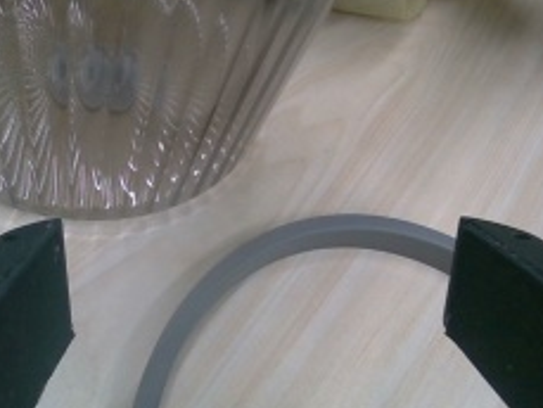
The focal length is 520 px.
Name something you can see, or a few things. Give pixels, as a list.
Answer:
- grey ring (228, 288)

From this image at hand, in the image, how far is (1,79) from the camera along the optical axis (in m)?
0.14

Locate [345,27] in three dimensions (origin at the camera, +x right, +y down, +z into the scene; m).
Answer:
(0.045, -0.113, 0.339)

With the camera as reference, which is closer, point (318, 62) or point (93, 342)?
point (93, 342)

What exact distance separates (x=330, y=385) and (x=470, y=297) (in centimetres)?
11.7

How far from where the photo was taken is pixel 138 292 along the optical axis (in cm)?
19.3

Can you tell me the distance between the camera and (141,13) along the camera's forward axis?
0.12 meters

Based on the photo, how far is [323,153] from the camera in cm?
26.9

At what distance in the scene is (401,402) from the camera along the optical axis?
0.679 feet

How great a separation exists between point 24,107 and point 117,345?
8.8cm

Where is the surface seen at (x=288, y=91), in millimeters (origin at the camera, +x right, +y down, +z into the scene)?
(8, -62, 286)

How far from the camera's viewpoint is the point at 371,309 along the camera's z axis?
0.742 feet

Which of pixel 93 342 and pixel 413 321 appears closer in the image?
pixel 93 342

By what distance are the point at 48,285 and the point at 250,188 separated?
16.0 cm

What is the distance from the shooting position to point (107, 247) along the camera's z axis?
199 millimetres

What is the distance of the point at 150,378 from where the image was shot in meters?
0.17

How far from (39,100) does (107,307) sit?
8.1 centimetres

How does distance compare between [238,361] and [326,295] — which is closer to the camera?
[238,361]
